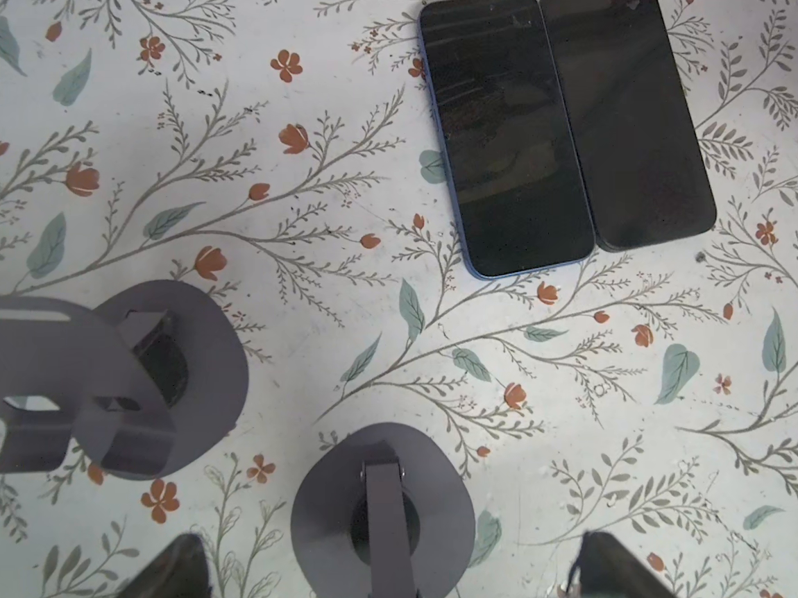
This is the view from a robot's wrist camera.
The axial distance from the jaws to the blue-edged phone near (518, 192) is 7 in.
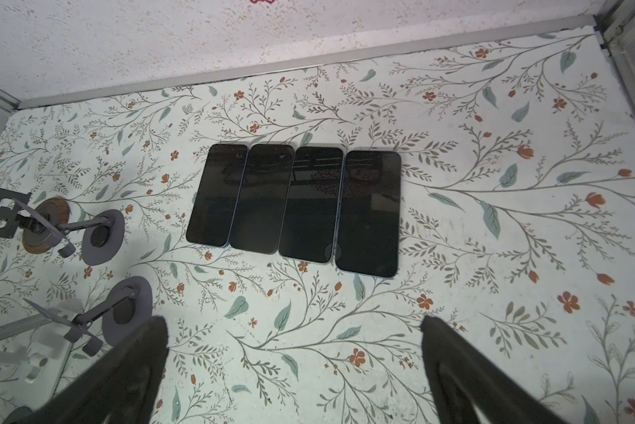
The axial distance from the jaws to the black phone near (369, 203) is 9 in.
